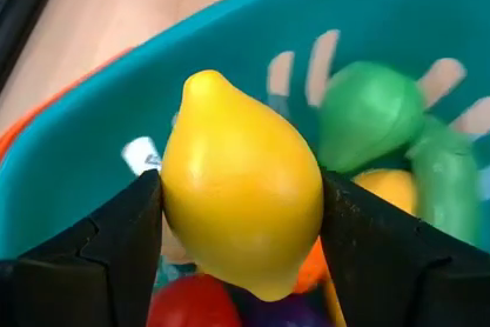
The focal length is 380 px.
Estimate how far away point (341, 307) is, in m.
0.086
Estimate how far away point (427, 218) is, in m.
0.174
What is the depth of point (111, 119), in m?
0.146
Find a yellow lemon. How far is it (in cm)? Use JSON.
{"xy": [240, 172], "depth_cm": 9.0}
